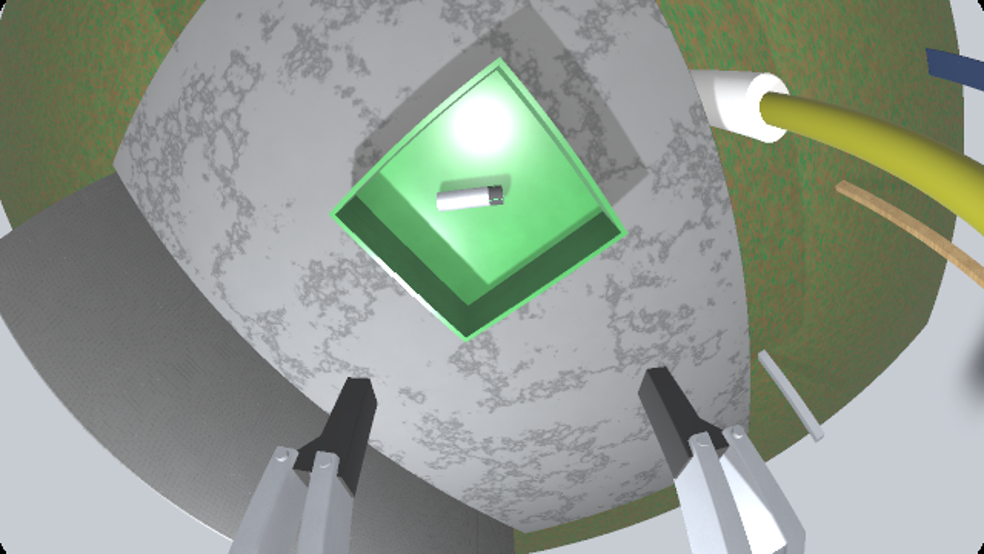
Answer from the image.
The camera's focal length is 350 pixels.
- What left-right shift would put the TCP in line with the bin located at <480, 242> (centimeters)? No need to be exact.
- Left: 1 centimeter.
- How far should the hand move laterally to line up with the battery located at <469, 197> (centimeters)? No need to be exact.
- Left: 2 centimeters.
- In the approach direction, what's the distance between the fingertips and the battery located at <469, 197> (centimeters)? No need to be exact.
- 27 centimeters.
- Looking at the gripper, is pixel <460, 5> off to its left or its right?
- Left.
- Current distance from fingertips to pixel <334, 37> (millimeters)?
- 375 millimeters.
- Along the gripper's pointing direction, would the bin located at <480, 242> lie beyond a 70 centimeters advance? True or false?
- False.
